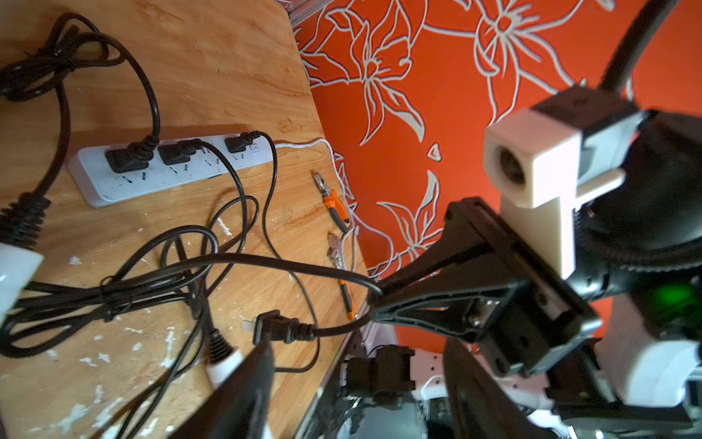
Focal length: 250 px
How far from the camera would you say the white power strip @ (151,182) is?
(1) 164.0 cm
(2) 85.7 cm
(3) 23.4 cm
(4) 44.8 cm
3
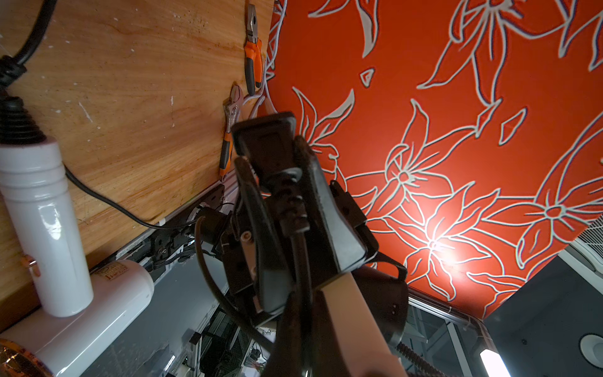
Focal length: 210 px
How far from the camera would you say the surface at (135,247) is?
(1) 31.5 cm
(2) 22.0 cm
1
